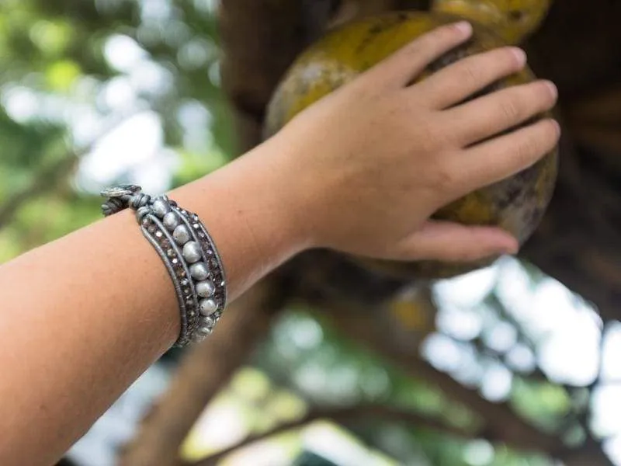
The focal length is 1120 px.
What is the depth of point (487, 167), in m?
0.678
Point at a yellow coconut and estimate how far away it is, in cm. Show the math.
Position in the image: (378, 44)
Opposite edges: (338, 28), (532, 231)
Size in the image = √((532 − 338)² + (231 − 28)²) = 281 px
Real size ≈ 17.5 cm
Distance = focal length × real size / size in the image = 1120 × 17.5 / 281 = 69.8 cm
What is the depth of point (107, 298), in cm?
58.5
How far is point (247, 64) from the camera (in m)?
0.825
